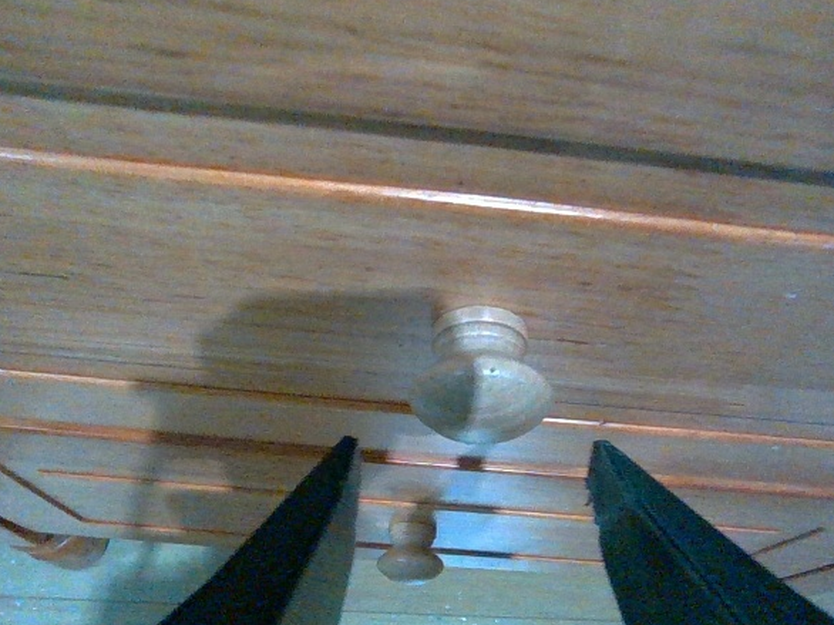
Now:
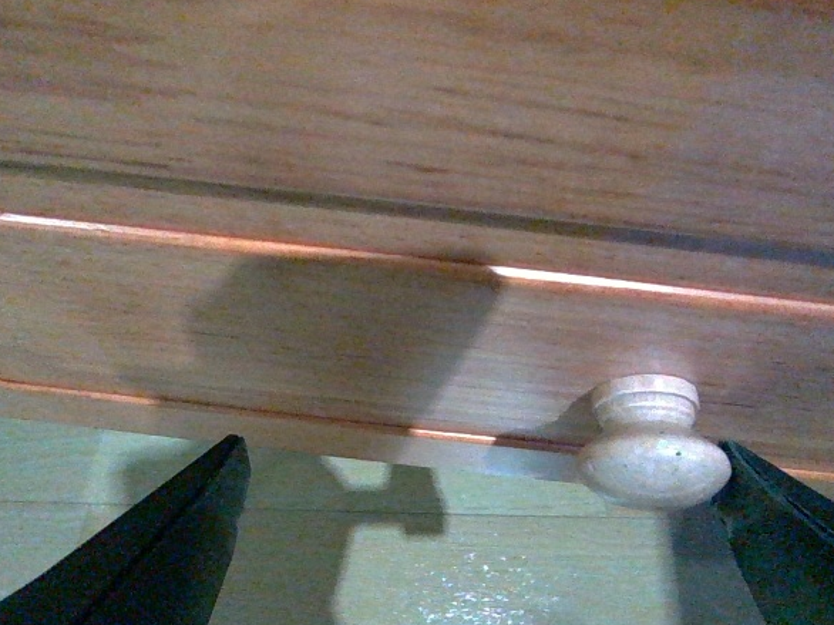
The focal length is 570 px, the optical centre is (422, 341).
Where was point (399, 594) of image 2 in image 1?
out of view
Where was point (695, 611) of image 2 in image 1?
out of view
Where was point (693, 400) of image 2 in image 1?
moved
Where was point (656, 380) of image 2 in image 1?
moved
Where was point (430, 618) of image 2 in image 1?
out of view
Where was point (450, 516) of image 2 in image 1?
out of view
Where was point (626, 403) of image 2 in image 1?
moved
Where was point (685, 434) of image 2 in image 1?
moved
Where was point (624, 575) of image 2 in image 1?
out of view
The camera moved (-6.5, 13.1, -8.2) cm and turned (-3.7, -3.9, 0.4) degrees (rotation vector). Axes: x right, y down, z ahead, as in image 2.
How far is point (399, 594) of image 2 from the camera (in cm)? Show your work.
In image 1: out of view, so can't triangulate
Depth by eye ≈ 36.0 cm
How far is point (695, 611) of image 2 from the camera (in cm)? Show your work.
In image 1: out of view, so can't triangulate
Depth by eye ≈ 35.7 cm
